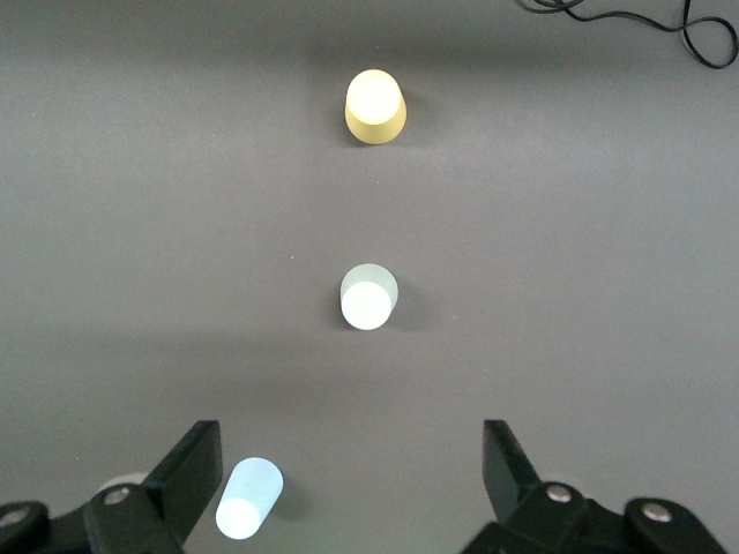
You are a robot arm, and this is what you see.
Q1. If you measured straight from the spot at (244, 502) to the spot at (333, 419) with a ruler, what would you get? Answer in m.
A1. 0.151 m

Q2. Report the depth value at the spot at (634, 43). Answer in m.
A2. 0.537 m

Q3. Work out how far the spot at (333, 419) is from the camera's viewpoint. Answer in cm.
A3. 62.4 cm

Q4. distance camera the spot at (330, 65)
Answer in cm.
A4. 54.9 cm

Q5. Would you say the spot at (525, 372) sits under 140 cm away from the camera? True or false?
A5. true

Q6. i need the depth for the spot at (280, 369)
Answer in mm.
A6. 614 mm

